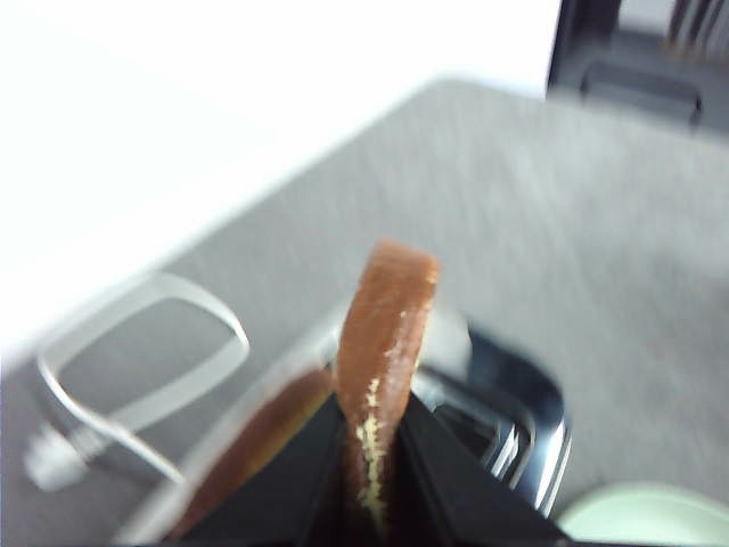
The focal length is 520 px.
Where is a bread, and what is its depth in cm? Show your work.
Pixel: (383, 329)
Endpoints: (335, 382), (408, 396)
Apparent span = √((408 - 335)² + (396 - 382)²) = 74 px
Real span ≈ 1.4 cm
Depth = focal length × real span / apparent span = 520 × 1.4 / 74 = 9.8 cm
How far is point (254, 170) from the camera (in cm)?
73.6
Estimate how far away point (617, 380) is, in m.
0.506
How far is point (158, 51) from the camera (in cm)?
54.2
